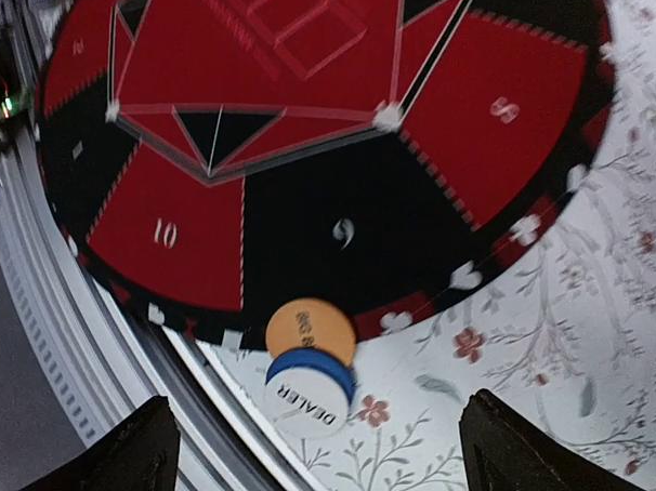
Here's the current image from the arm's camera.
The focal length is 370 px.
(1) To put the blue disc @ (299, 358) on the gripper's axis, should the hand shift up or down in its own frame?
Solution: down
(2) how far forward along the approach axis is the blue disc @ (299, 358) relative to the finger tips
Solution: 0.078 m
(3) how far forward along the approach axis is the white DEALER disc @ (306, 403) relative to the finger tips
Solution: 0.065 m
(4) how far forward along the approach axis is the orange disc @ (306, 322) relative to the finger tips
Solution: 0.089 m
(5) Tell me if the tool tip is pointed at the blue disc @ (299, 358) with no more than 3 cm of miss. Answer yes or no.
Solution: no
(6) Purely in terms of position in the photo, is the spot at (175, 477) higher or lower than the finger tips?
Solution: lower
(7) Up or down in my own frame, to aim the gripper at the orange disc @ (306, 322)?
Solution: down
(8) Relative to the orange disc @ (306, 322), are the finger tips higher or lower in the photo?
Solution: lower
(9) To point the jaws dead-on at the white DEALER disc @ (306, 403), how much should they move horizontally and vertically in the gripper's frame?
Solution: left: 0.006 m / down: 0.077 m
